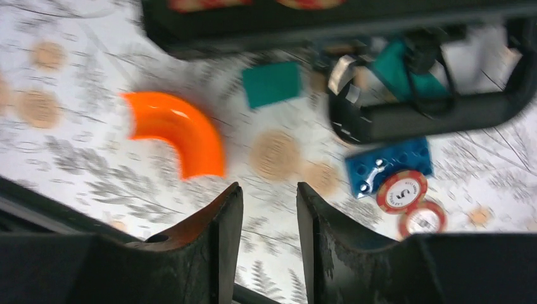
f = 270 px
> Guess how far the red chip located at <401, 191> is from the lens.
Approx. 21.8 cm.
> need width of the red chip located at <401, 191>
Approx. 4.1 cm.
